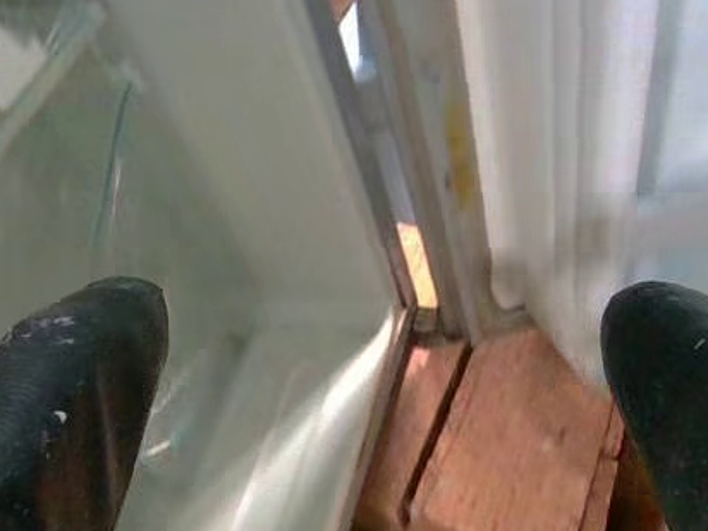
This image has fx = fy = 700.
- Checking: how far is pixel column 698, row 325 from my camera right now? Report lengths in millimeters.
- 79 millimeters
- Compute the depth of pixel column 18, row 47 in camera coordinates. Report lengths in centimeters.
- 24.6 centimeters
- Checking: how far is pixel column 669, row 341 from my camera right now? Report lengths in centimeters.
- 8.2 centimeters
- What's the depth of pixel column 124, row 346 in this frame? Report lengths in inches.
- 3.1 inches
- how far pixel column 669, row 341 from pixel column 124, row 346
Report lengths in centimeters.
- 6.4 centimeters
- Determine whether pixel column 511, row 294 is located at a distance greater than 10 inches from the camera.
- yep
